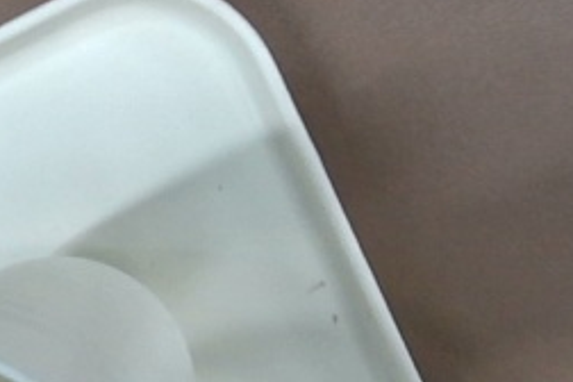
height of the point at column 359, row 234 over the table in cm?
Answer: 0.0 cm
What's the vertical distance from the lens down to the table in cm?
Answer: 20.6 cm
